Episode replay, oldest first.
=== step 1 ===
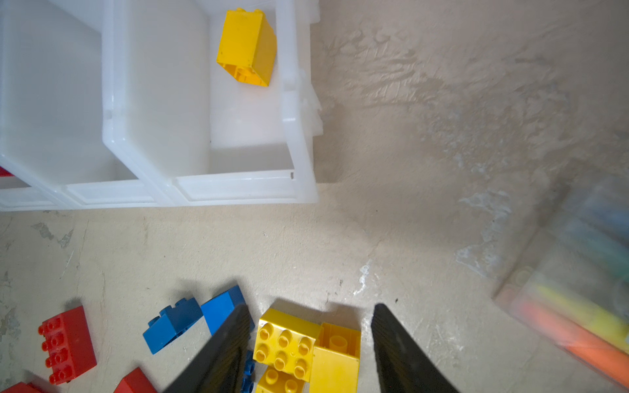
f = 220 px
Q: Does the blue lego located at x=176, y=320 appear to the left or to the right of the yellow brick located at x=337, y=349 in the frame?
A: left
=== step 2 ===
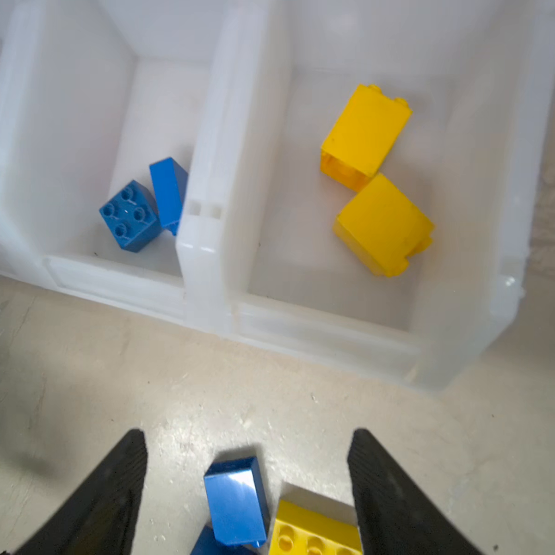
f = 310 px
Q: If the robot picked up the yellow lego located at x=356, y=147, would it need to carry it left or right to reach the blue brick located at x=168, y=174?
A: left
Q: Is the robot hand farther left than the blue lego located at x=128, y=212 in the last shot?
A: no
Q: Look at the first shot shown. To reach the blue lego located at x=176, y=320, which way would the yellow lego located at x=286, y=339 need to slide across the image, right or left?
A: left
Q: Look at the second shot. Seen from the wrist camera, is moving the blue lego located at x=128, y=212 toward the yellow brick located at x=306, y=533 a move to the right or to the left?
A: right
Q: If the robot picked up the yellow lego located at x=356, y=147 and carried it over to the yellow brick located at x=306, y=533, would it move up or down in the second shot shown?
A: down
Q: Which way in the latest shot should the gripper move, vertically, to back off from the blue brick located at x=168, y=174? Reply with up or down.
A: down
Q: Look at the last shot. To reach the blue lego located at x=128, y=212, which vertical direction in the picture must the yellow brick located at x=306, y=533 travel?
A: up
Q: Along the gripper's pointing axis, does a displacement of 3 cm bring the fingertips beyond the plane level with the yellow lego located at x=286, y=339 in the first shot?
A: no
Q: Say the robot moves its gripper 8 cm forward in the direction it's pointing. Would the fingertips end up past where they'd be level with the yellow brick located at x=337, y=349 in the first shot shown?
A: yes
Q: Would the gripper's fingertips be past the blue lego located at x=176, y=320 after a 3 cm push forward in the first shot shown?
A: no
